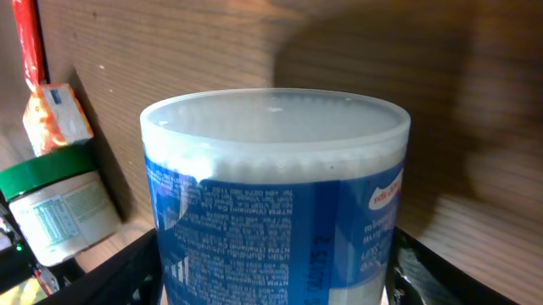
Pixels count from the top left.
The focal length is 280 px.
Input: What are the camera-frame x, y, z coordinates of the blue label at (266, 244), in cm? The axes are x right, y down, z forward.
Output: (0.0, 2.1, 6.3)
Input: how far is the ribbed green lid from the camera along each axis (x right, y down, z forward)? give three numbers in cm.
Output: (-16.8, 0.9, 22.7)
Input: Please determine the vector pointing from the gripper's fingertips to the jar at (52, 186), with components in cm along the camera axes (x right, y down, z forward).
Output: (-17.2, -0.7, 12.2)
